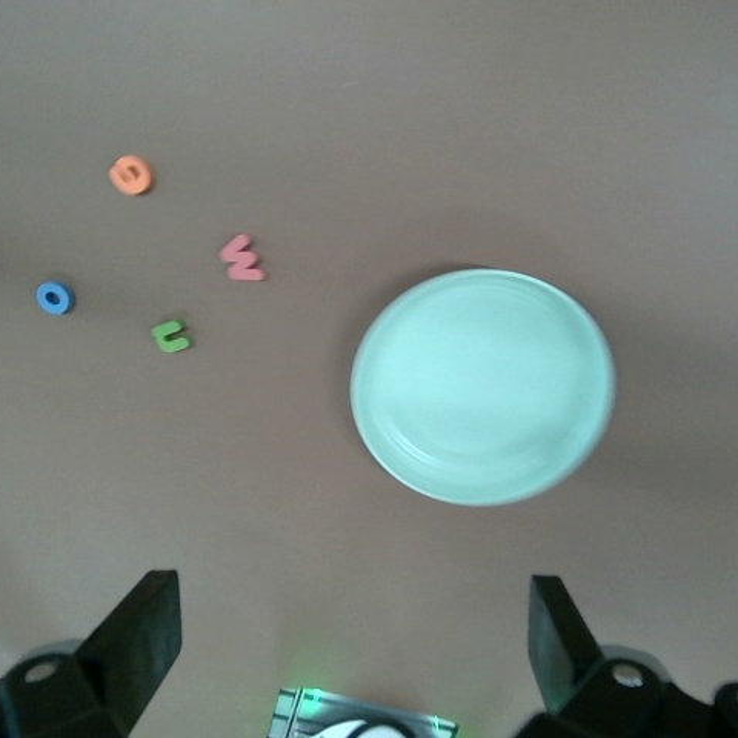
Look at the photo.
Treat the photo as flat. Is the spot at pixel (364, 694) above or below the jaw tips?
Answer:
below
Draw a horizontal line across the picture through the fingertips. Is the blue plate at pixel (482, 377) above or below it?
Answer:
above
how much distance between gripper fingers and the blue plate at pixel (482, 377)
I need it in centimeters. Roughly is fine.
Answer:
32 cm
